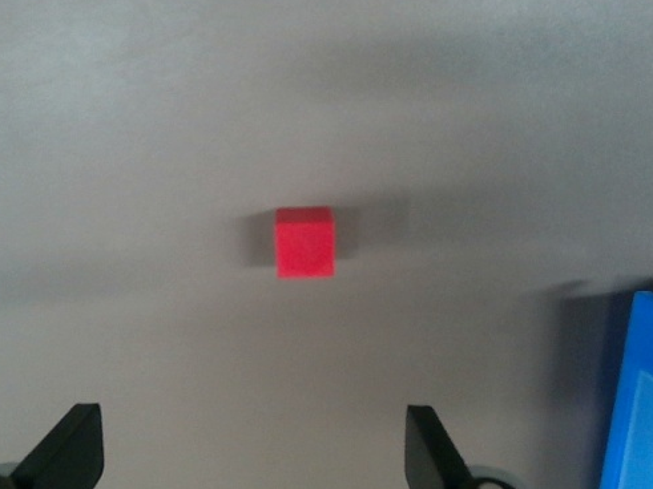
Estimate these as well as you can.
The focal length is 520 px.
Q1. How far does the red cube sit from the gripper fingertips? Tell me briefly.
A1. About 156 millimetres.

